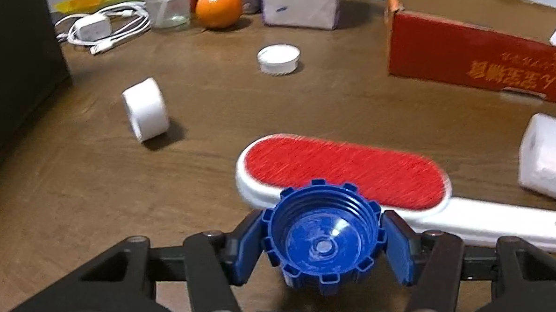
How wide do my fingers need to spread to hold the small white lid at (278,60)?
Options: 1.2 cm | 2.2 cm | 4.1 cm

4.1 cm

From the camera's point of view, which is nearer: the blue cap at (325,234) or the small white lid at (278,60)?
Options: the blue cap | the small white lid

the blue cap

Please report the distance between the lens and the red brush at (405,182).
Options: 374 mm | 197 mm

197 mm

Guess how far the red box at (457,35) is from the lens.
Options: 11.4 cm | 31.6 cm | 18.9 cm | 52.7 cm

31.6 cm

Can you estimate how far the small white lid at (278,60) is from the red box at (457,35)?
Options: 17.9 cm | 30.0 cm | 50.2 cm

17.9 cm

